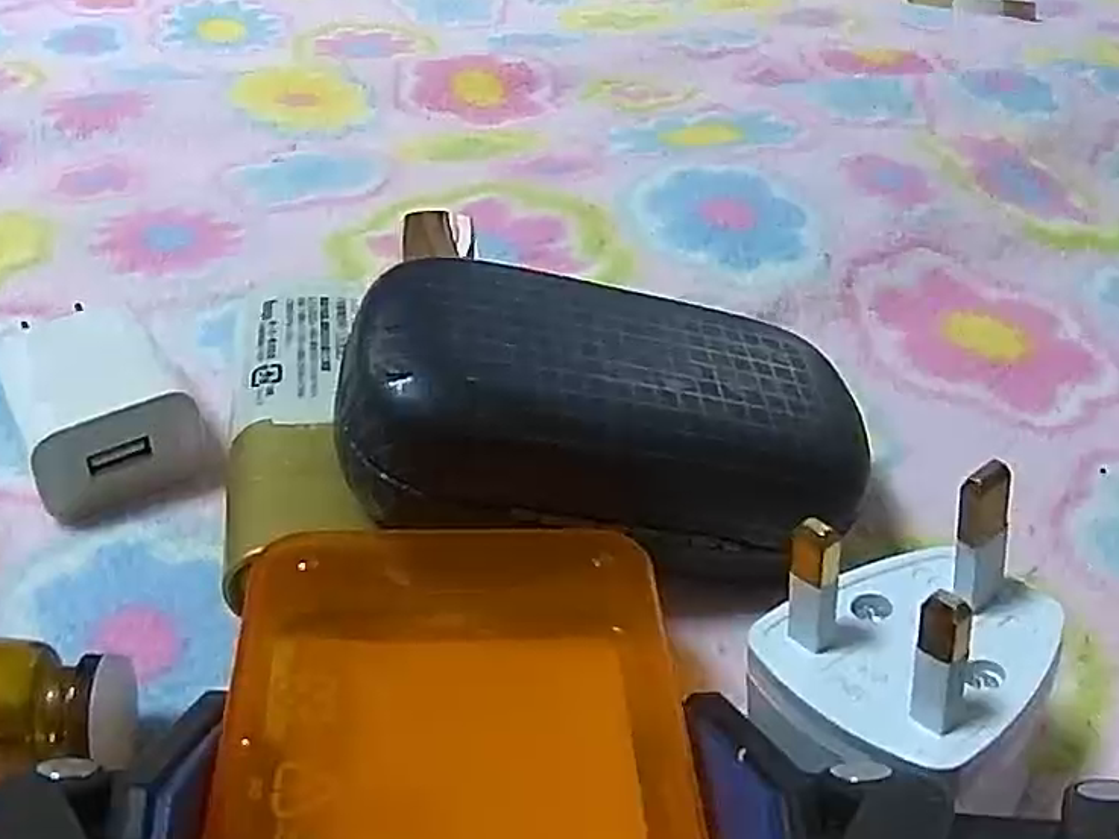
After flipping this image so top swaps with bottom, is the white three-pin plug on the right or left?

Right.

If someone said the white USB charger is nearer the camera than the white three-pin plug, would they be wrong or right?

Wrong.

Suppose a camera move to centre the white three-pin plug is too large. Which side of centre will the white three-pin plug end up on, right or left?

Left.

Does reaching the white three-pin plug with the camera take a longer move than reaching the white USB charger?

No.

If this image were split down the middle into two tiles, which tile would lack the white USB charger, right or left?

Right.

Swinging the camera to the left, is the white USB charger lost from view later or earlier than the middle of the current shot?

Later.

